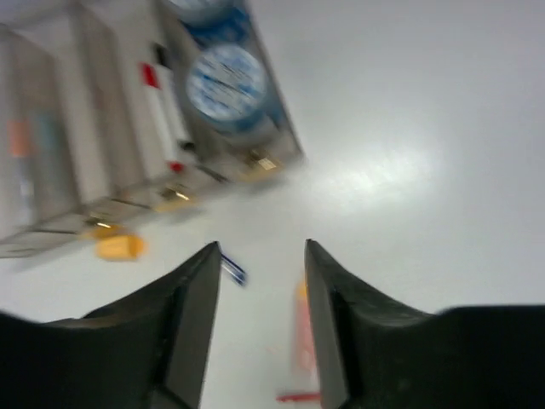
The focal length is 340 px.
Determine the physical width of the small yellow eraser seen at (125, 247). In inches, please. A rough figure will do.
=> 1 inch.
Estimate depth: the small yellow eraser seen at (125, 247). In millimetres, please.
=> 319 millimetres.
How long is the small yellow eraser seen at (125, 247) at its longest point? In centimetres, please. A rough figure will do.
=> 5 centimetres.
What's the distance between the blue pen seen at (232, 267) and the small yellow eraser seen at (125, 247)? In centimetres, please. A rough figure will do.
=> 10 centimetres.
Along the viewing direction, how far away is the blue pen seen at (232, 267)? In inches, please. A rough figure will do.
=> 12 inches.
